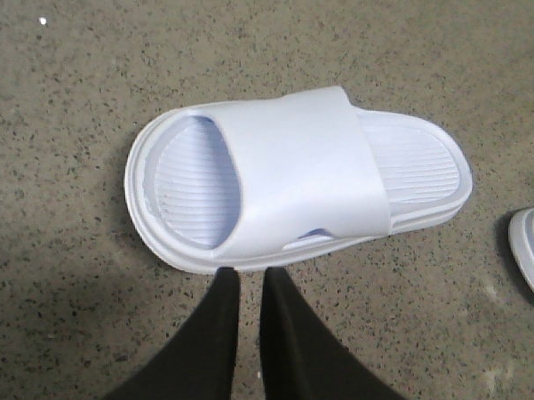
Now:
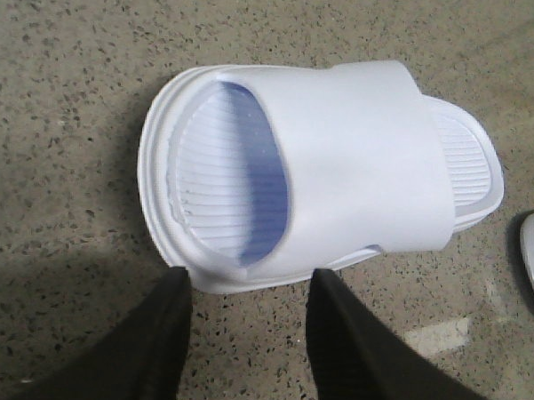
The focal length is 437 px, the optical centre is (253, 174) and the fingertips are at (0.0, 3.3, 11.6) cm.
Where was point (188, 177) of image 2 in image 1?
[166, 185]
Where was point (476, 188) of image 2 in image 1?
[443, 187]
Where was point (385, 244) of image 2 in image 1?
[331, 228]
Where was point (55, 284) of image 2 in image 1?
[72, 269]
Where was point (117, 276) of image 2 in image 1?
[119, 264]
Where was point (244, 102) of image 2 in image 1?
[212, 130]
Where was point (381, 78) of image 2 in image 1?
[319, 99]
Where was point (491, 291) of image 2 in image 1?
[479, 281]
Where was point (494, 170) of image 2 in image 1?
[462, 170]
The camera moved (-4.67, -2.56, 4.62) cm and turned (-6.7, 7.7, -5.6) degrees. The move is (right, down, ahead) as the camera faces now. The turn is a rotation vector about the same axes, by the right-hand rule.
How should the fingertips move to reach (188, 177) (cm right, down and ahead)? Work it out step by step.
In image 1: (166, 185)
Lens distortion: small
Corrected for the turn = (166, 185) rotated by (6.7, -7.7, 5.6) degrees = (104, 121)
Shift in x = 104 − 188 = -84 px
Pixels from centre = 104 − 253 = -149 px
Depth = (focal length × move right − pixels from centre × move ahead) / shift = (437 × (-4.67) − (-149) × 4.62) / (-84) = (-2040.79 − (-688.38)) / (-84) = -1352.41 / (-84) = 16.1 cm
Right of the camera = (x − centre x) × depth / focal length = (188 − 253) × 16.1 / 437 = -2.4 cm
Down from the camera = (y − centre y) × depth / focal length = (177 − 174) × 16.1 / 437 = 0.1 cm
Offset = (right, down, depth) − fingertips = (-2.4, 0.1, 16.1) − (0.0, 3.3, 11.6) = (-2.4, -3.2, 4.5) cm
If I closed now, would that point be between the fingertips? no
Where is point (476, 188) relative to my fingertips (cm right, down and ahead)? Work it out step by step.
In image 1: (443, 187)
Lens distortion: small
Corrected for the turn = (443, 187) rotated by (6.7, -7.7, 5.6) degrees = (377, 151)
Shift in x = 377 − 476 = -99 px
Pixels from centre = 377 − 253 = 124 px
Depth = (focal length × move right − pixels from centre × move ahead) / shift = (437 × (-4.67) − 124 × 4.62) / (-99) = (-2040.79 − 572.88) / (-99) = -2613.67 / (-99) = 26.4 cm
Right of the camera ≈ 13.3 cm
Down from the camera ≈ 0.9 cm
Offset = (right, down, depth) − fingertips = (13.3, 0.9, 26.4) − (0.0, 3.3, 11.6) = (13.3, -2.4, 14.8) cm
If I closed now, would that point be between the fingertips? no
